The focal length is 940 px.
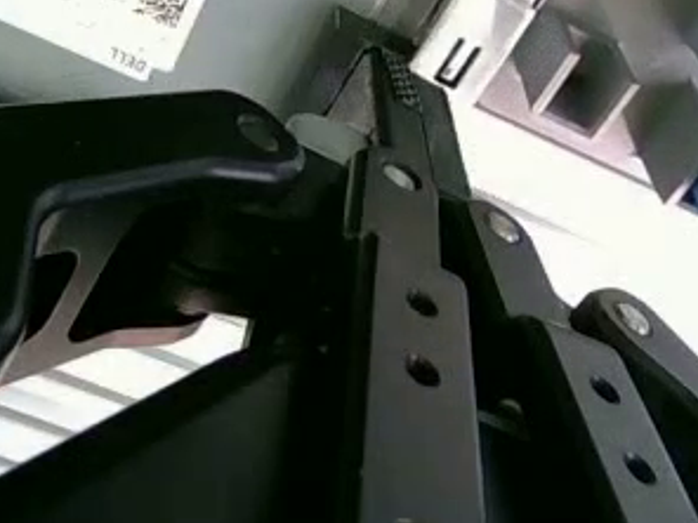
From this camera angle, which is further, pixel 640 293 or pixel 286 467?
pixel 640 293

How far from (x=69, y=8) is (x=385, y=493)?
6.42 inches

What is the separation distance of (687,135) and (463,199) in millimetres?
265

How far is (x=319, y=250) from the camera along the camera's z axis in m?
0.117

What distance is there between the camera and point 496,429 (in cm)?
9.8

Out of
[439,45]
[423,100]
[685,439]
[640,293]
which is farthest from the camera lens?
[640,293]

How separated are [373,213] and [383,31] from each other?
0.326ft

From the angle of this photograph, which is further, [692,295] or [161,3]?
[692,295]

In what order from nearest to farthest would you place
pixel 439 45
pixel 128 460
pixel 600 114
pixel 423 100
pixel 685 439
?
1. pixel 128 460
2. pixel 685 439
3. pixel 423 100
4. pixel 439 45
5. pixel 600 114

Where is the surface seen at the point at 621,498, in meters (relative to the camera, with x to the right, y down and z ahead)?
(0.023, 0.020, 0.083)

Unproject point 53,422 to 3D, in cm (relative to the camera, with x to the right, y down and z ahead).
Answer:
(-15.1, 8.2, 48.2)

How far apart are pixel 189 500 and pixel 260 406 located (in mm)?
14

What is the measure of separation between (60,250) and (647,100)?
33.2 centimetres

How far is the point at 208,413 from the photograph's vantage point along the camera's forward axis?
82 mm

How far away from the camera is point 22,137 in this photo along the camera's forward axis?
95 millimetres

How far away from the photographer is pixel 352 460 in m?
0.074

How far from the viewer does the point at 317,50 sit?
20.7cm

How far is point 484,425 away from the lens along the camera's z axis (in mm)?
98

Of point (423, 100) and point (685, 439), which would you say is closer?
point (685, 439)

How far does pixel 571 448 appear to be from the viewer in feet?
0.294

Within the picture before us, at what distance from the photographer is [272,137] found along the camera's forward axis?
12.0cm

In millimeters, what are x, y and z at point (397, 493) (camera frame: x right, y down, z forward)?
(4, 17, 73)

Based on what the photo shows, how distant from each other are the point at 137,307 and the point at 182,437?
0.036m
